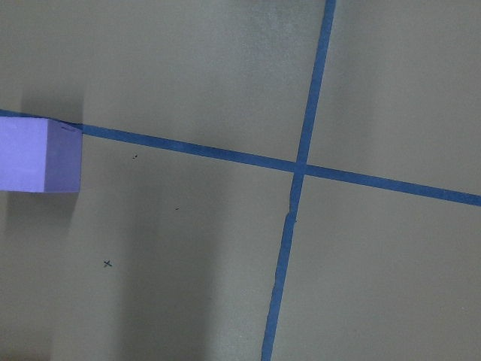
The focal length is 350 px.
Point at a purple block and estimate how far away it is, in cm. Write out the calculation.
Location: (40, 150)
Edge pixels: (40, 118), (40, 192)
Size in the image = 192 - 118 = 74 px
Real size ≈ 5.9 cm
Depth = focal length × real size / size in the image = 350 × 5.9 / 74 = 27.9 cm
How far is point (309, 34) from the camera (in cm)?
33.7
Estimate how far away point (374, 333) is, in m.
0.33
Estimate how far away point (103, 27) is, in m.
0.34
